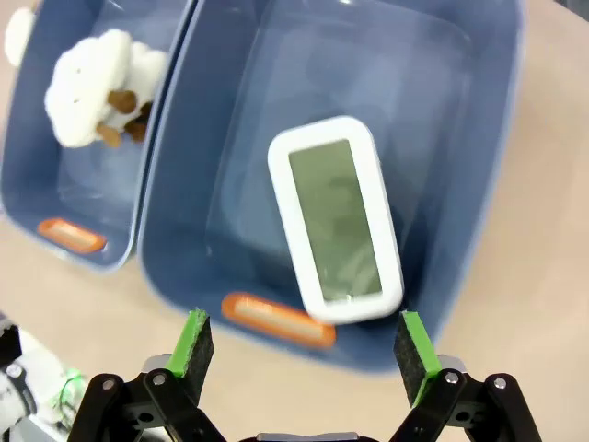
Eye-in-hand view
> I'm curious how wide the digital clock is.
That'd be about 2.8 inches.
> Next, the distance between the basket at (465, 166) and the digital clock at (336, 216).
About 3.8 inches apart.
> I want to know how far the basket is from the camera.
8.1 inches from the camera.
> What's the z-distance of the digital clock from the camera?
It's 8.4 inches away.
